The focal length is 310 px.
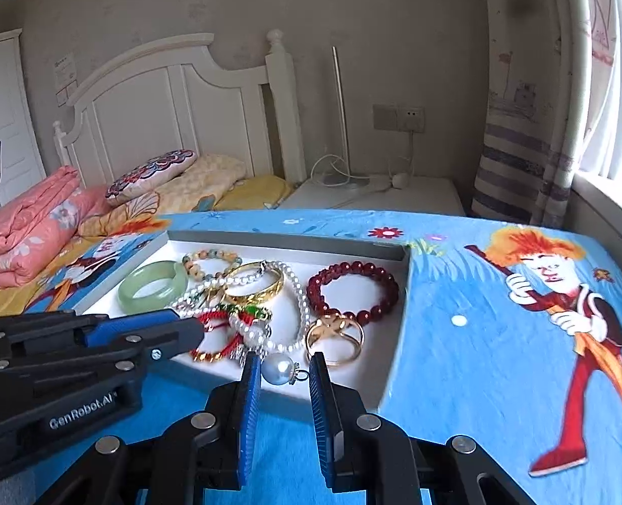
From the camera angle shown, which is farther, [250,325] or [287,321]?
[287,321]

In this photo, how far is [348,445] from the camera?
0.227 ft

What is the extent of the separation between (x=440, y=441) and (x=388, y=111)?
1.02 meters

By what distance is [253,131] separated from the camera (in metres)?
1.10

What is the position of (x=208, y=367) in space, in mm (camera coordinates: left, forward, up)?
(74, 207, -83)

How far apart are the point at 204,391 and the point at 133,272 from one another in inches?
7.19

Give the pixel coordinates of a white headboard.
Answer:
[160,100]

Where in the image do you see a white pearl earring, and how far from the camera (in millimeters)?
(279, 368), 117 millimeters

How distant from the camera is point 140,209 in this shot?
874mm

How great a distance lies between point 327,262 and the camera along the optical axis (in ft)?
1.00

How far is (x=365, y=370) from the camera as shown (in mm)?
194

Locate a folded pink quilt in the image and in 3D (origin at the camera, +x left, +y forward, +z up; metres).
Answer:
(29, 221), at (0.983, 0.758, 0.148)

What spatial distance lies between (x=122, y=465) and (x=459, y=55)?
1.15 meters

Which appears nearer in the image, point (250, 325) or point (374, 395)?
point (374, 395)

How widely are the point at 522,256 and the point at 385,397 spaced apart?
266mm

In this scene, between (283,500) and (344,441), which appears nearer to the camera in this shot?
(344,441)

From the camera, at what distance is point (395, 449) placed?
0.203 feet

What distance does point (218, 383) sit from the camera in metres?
0.17

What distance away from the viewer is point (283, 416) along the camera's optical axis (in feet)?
0.55

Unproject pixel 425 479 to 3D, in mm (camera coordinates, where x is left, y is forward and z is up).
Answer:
(-31, 60, -56)
